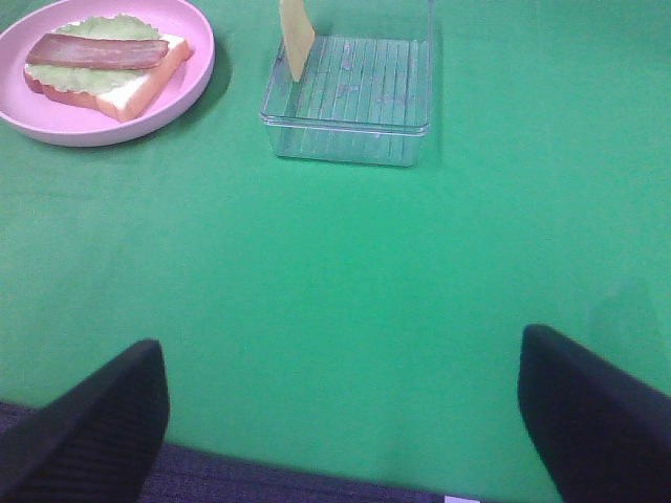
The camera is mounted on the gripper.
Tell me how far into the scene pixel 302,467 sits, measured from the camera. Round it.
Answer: 0.31 m
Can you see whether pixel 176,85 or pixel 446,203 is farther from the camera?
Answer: pixel 176,85
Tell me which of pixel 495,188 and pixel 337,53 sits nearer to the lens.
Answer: pixel 495,188
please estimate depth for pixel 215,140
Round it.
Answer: 0.46 m
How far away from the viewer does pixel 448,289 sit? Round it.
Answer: 0.37 m
